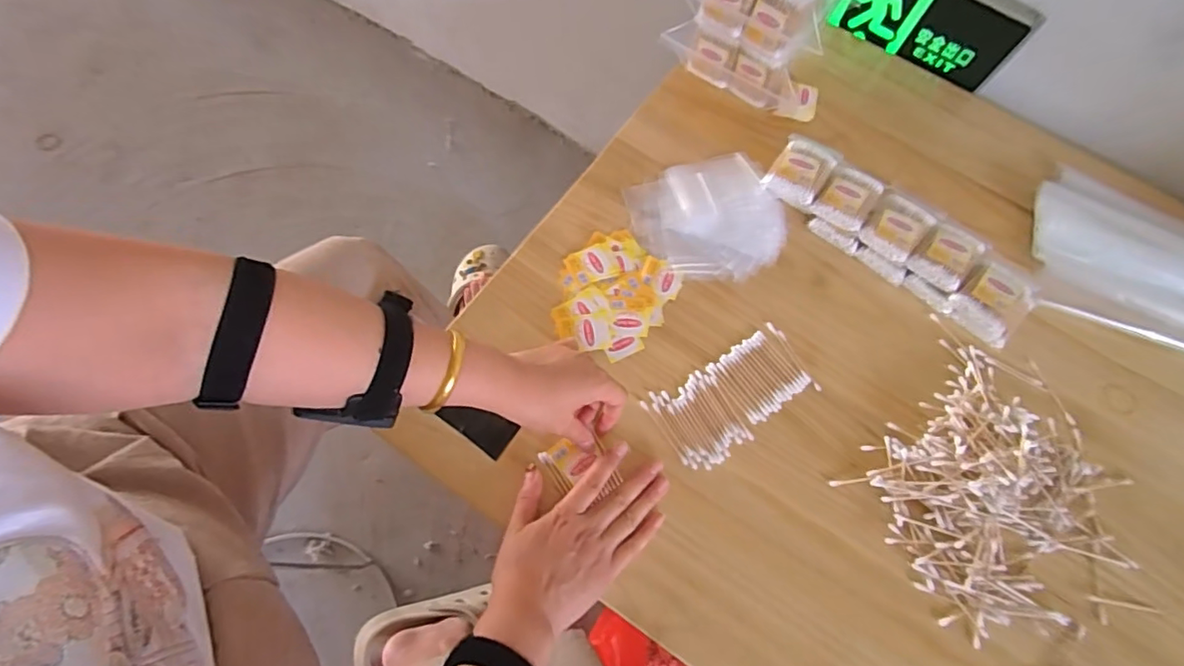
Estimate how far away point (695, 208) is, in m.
0.612
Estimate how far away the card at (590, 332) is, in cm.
56.7
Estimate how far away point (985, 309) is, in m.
0.572
